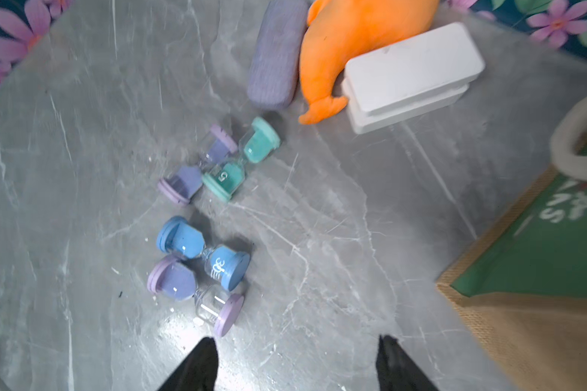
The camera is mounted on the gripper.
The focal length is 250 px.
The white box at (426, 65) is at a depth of 0.280 metres.
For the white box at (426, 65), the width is 0.067 metres.
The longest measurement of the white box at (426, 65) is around 0.143 metres.
